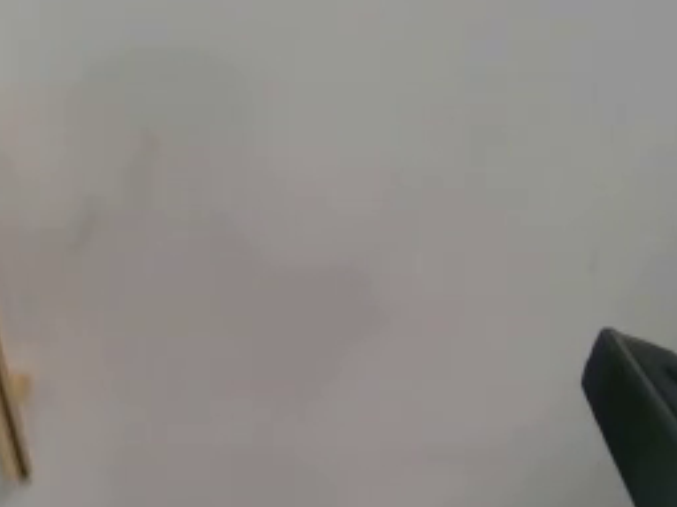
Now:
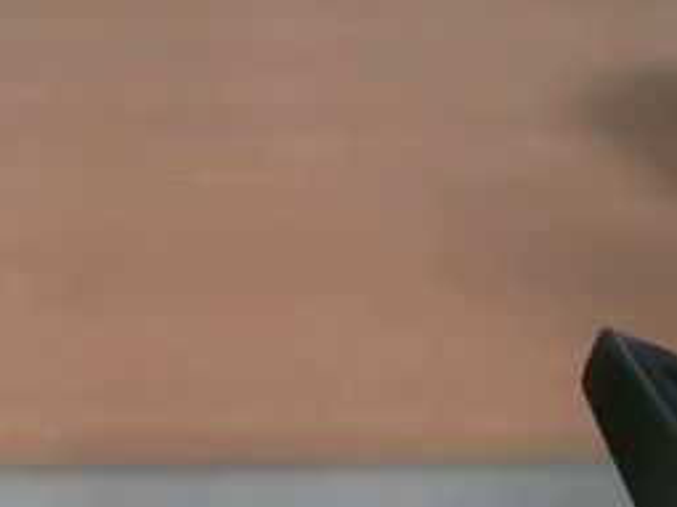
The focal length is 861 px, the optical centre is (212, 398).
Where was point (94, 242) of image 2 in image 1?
out of view
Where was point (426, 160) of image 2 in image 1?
out of view
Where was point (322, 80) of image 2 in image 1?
out of view
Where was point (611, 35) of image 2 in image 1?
out of view
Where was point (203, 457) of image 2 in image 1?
out of view
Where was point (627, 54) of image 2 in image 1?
out of view
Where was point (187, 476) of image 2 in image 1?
out of view
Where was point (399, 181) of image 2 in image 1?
out of view
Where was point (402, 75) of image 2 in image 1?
out of view
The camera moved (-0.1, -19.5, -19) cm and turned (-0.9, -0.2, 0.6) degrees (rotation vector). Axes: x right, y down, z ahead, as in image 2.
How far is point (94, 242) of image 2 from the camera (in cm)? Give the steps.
Same point in image 1: out of view, so can't triangulate
Depth by eye ≈ 41.3 cm
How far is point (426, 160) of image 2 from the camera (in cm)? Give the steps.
Same point in image 1: out of view, so can't triangulate
Depth by eye ≈ 47.1 cm
